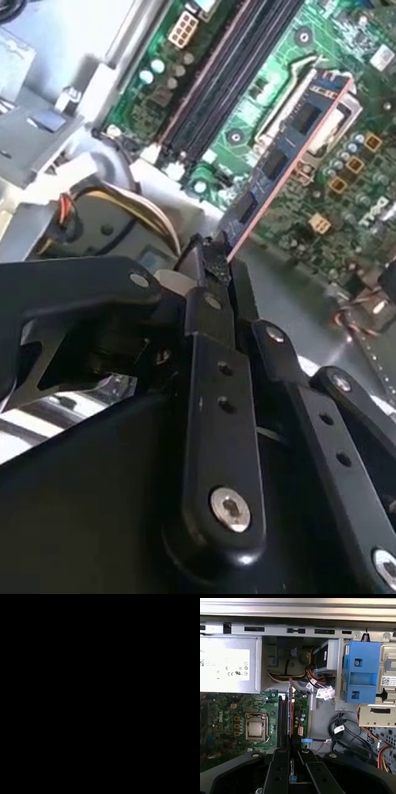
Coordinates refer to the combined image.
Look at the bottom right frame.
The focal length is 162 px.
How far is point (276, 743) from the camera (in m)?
0.382
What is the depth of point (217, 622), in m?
0.210
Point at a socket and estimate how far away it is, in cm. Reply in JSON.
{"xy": [256, 728], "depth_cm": 37.9}
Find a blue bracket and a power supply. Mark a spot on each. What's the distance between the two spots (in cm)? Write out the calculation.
Blue bracket: pixel (359, 671), depth ≈ 21.3 cm
Power supply: pixel (214, 663), depth ≈ 22.7 cm
Offset in the image plane ≈ 19.9 cm
Depth offset = 22.7 - 21.3 = 1.4 cm
Straight-line distance = √(offset in the image plane² + depth offset²) = √(19.9² + 1.4²) = 19.9 cm
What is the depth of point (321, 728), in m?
0.399
